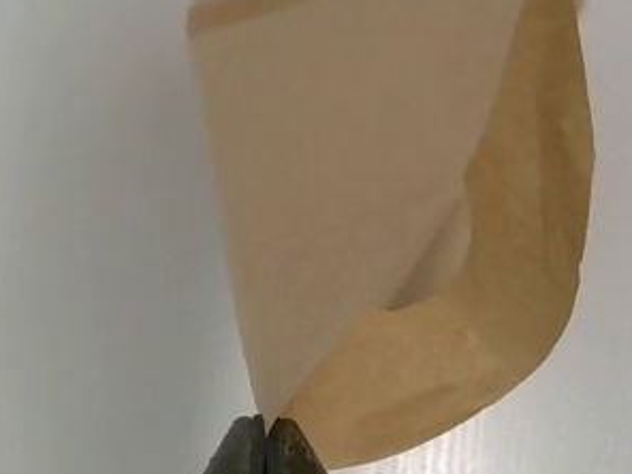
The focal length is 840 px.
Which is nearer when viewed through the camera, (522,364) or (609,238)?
(522,364)

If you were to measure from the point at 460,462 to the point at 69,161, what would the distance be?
0.20 m

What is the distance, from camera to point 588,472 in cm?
33.9

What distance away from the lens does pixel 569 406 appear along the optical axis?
0.34 metres

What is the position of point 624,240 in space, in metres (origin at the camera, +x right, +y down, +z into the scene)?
(0.125, 0.002, 0.348)

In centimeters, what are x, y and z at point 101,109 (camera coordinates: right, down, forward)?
(-8.9, -5.2, 34.9)

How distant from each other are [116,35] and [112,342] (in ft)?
0.42

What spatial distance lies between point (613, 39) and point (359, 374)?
0.816ft

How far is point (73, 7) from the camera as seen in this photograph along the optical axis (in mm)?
353

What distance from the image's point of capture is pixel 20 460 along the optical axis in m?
0.34

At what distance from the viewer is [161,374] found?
34.0 centimetres

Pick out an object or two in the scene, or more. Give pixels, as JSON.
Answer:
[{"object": "coffee filter", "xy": [402, 210]}]

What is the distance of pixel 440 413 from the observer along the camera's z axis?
0.564 feet

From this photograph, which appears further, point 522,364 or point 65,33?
point 65,33

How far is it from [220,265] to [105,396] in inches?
2.85

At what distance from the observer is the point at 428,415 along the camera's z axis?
171mm

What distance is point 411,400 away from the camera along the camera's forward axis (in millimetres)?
168
